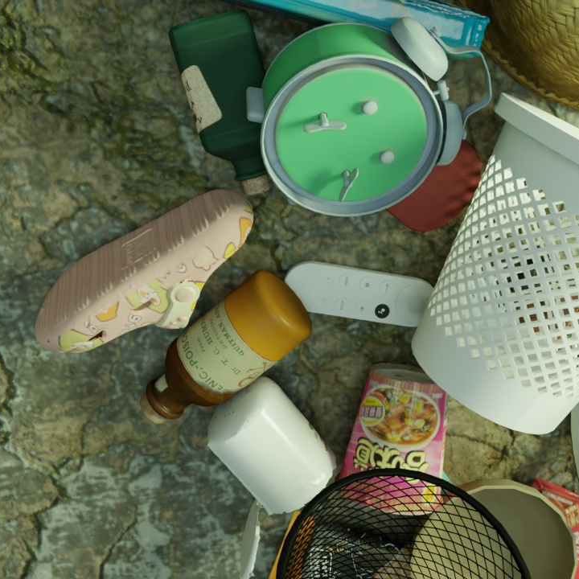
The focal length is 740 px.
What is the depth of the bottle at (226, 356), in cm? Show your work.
Edges: (145, 414), (295, 294)
True span ~ 15.9 cm
Span in the image = sqrt((295 - 145)**2 + (414 - 294)**2) = 192 px
Depth = focal length * true span / span in the image = 740 * 15.9 / 192 = 61.3 cm
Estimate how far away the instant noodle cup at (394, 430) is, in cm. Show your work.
Edges: (399, 365), (399, 511)
True span ~ 12.7 cm
Span in the image = 511 - 365 = 146 px
Depth = focal length * true span / span in the image = 740 * 12.7 / 146 = 64.4 cm
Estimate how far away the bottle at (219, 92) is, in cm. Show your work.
Edges: (206, 17), (258, 194)
True span ~ 14.0 cm
Span in the image = sqrt((258 - 206)**2 + (194 - 17)**2) = 184 px
Depth = focal length * true span / span in the image = 740 * 14.0 / 184 = 56.3 cm
